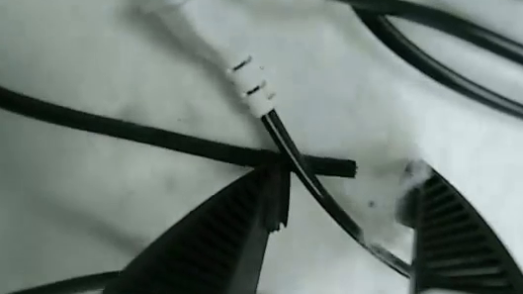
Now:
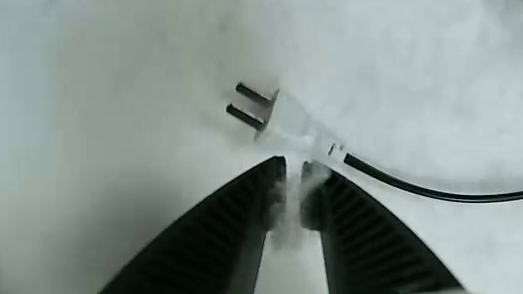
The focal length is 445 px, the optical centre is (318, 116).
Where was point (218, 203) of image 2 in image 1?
on the gripper
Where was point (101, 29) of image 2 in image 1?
out of view
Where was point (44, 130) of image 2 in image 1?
out of view
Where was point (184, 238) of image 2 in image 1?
on the gripper
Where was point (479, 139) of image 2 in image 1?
out of view
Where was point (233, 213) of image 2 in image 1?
on the gripper
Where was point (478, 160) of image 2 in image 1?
out of view
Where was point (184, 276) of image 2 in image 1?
on the gripper
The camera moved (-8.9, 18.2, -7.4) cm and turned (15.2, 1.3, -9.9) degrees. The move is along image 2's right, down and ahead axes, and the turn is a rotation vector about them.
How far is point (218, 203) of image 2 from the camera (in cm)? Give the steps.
In image 1: it moves with the camera, so can't triangulate
Estimated depth ≈ 11.2 cm
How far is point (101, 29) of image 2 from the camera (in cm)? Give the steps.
In image 1: out of view, so can't triangulate
Estimated depth ≈ 19.1 cm
